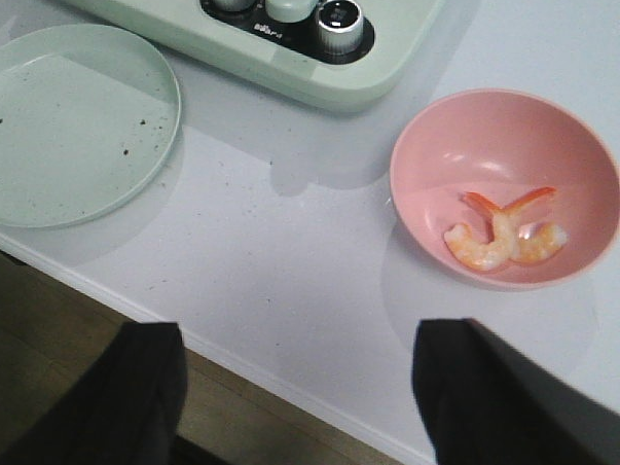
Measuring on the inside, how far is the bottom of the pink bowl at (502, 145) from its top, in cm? 5 centimeters
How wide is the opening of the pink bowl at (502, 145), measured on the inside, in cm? 13 centimeters
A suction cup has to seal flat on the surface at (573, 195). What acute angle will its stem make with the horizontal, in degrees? 32°
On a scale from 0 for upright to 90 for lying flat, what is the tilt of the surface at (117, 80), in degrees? 88°
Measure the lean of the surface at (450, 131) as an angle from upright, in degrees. 27°
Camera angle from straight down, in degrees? 23°
